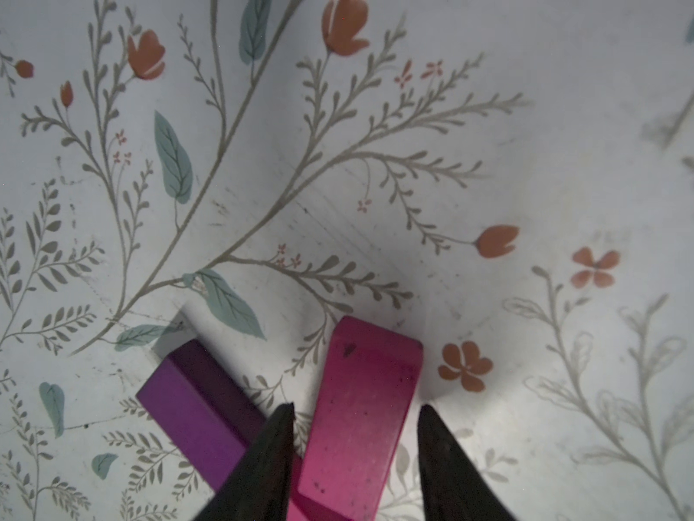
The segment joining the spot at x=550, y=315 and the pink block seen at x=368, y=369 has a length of 57 mm.
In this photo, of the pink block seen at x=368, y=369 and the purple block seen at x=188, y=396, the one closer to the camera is the pink block.
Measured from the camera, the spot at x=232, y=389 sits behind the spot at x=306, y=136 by 26 mm.
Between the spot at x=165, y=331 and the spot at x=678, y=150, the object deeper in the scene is the spot at x=165, y=331.
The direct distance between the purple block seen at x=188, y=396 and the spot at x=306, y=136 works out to 99 mm.
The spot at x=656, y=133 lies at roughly 70 mm from the camera.
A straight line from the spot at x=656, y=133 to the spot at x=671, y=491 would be 97 mm long.
